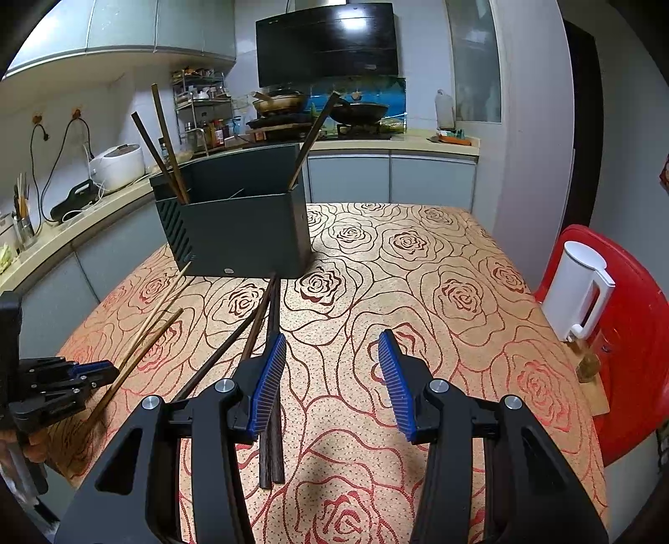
[INFO] point (312, 328) z distance from camera: 10.1 inches
[INFO] larger camera distance point (516, 104) or point (309, 315): point (516, 104)
[INFO] estimated depth of point (450, 304): 10.6 inches
